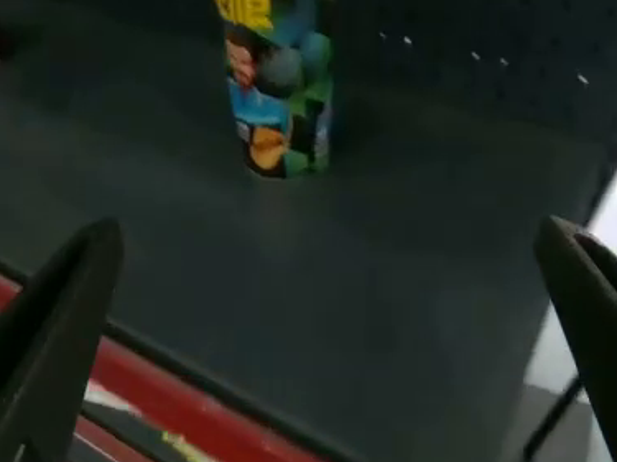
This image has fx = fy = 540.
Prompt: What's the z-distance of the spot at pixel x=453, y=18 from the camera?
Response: Roughly 411 millimeters.

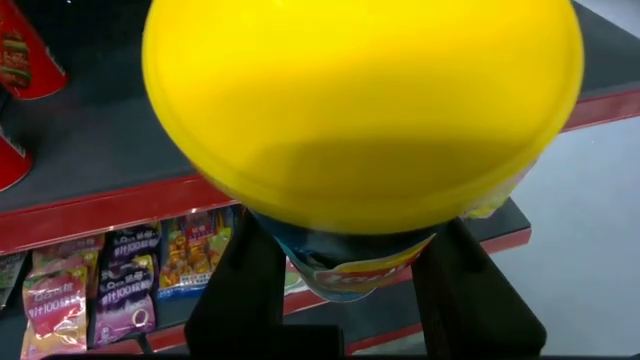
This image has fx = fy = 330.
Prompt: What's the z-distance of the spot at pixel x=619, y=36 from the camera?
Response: Roughly 489 millimeters.

